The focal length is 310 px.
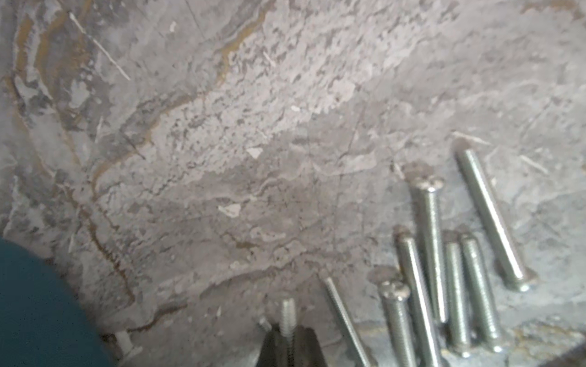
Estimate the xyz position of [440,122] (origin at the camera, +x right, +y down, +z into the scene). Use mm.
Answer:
(43, -17, 90)

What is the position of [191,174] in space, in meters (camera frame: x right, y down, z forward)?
(-0.032, -0.003, 0.096)

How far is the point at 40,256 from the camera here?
102mm

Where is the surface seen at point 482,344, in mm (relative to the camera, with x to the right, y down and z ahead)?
(59, 47, 100)

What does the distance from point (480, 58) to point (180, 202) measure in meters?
0.10

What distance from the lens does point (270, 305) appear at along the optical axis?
0.10 m

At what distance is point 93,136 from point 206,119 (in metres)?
0.04

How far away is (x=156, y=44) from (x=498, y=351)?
0.453ft

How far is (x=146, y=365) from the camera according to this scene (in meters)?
0.11

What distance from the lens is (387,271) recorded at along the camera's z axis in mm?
98

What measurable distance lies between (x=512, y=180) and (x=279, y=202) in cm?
7.0

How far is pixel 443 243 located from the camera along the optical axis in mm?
96

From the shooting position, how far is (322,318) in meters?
0.10

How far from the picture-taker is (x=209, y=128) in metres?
0.09

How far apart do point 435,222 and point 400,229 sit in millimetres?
10

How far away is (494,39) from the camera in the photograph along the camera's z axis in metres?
0.09

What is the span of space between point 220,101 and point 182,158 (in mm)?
20

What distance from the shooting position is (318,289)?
10.0 cm
